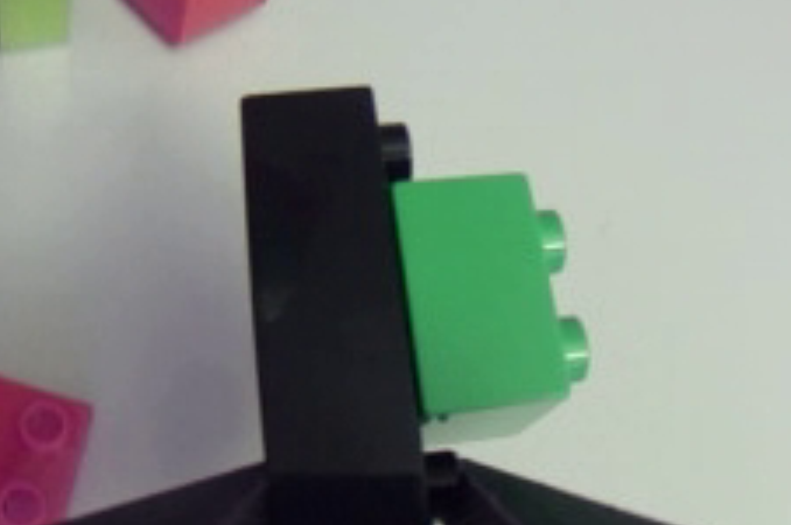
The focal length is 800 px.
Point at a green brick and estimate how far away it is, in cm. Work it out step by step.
Position in the image: (488, 309)
Edge pixels: (475, 176), (510, 408)
Span in pixels = √((510 − 475)² + (408 − 176)²) = 235 px
Actual span ≈ 3.6 cm
Depth = focal length × actual span ÷ span in pixels = 800 × 3.6 ÷ 235 = 12.3 cm
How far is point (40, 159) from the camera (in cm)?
17.3
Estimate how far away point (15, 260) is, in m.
0.160
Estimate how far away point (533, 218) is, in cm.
12.2
